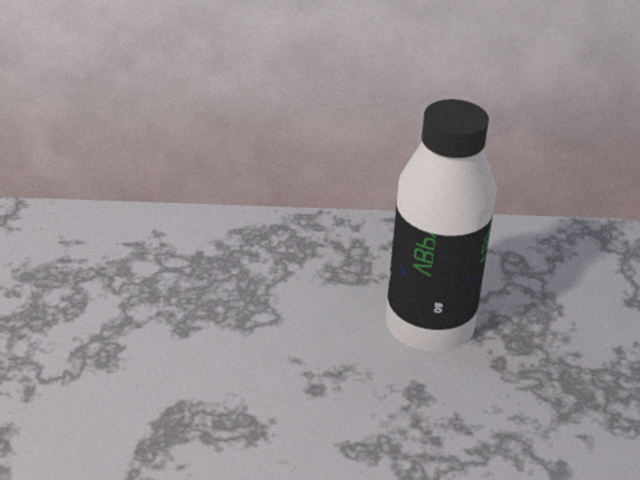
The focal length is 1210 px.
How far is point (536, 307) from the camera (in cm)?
65.0
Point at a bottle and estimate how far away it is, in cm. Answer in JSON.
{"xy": [442, 230], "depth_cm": 57.1}
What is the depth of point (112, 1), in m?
0.716
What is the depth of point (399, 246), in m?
0.594
